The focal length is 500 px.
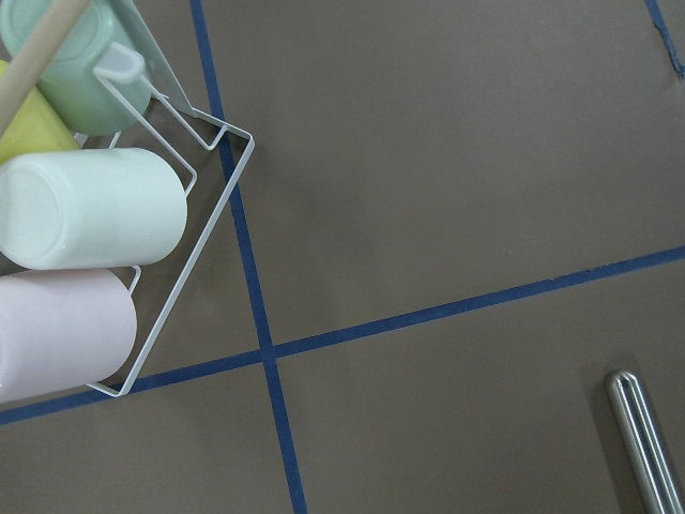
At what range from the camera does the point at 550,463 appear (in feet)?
1.232

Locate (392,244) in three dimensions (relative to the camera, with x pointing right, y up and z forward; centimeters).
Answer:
(4.0, 1.2, 40.3)

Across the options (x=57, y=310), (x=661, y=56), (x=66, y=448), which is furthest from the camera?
(x=661, y=56)

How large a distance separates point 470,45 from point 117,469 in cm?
44.8

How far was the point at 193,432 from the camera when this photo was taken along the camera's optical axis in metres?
0.375

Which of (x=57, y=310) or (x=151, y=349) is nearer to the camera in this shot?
(x=57, y=310)

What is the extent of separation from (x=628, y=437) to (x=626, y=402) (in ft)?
0.086

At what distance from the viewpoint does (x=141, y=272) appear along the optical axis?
0.395m

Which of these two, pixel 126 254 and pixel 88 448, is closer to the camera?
pixel 126 254

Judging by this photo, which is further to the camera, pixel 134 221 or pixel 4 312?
pixel 134 221

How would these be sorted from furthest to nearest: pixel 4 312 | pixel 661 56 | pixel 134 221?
pixel 661 56 > pixel 134 221 > pixel 4 312

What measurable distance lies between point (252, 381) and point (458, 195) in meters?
0.223

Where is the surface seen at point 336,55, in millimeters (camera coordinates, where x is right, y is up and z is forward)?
(-6, 178, 432)

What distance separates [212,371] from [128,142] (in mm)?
200

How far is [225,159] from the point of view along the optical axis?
16.25 inches

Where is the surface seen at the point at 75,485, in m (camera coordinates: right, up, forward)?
(-0.198, -0.167, 0.367)

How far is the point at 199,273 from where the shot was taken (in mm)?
396

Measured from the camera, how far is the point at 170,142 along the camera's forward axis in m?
0.415

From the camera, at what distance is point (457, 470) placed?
1.226ft

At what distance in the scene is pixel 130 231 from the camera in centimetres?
27.3

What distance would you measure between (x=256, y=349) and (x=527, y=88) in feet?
1.040

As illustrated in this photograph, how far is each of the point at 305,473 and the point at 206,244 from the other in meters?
0.193

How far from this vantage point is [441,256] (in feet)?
1.319
